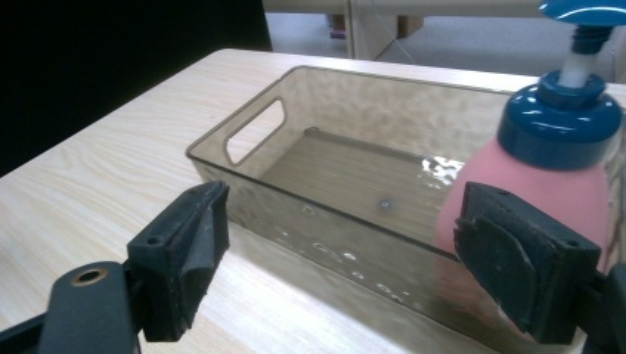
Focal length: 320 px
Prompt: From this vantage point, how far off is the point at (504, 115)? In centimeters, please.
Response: 13.1

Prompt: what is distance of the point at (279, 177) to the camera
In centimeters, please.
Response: 32.3

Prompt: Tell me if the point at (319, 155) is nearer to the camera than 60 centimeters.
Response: Yes.

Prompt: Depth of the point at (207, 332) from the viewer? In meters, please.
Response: 0.219

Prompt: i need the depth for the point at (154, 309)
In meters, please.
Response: 0.067

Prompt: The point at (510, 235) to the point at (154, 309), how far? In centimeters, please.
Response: 8.2

